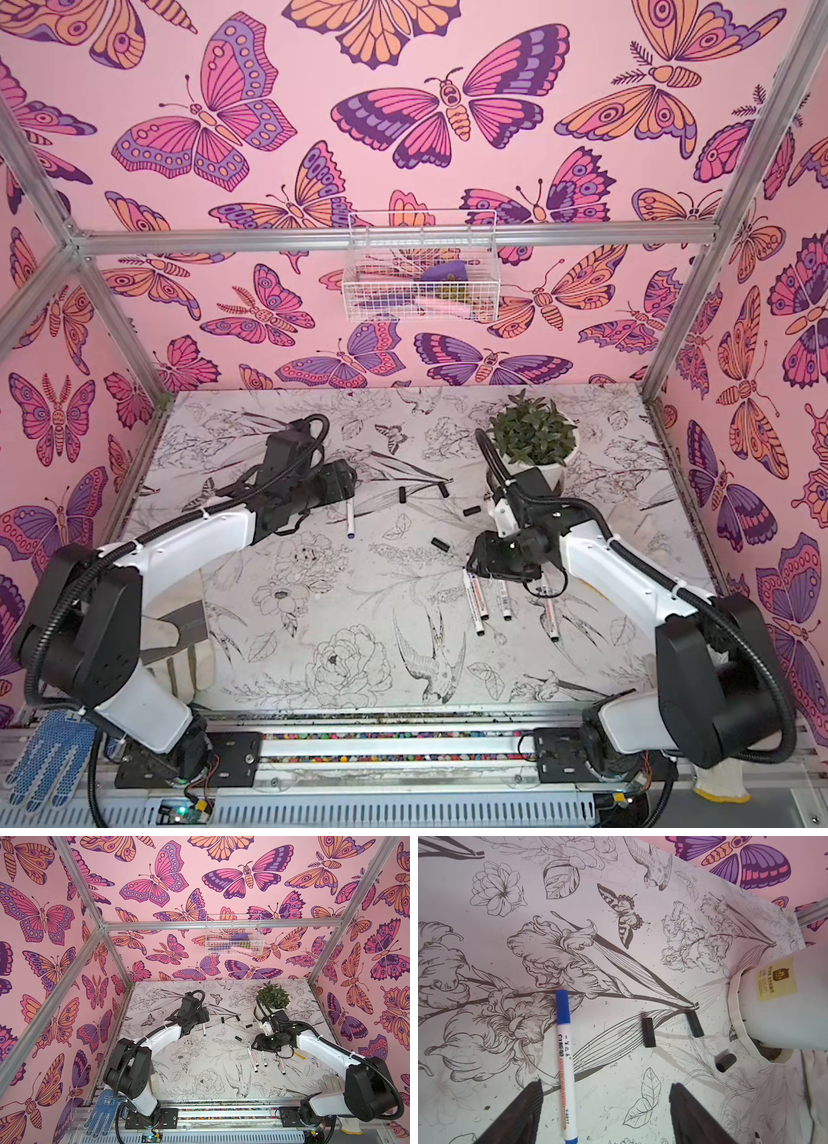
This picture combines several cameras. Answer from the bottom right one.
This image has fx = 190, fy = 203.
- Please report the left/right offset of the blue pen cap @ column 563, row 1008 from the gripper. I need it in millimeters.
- 42 millimeters to the left
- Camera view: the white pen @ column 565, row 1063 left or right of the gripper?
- left
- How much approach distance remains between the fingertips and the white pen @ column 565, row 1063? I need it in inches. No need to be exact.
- 3 inches
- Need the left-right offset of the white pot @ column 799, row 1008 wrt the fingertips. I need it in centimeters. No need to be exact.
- 26 centimeters to the right
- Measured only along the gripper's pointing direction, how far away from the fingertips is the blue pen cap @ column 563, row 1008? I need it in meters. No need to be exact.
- 0.11 meters
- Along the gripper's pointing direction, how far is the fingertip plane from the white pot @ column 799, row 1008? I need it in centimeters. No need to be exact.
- 15 centimeters
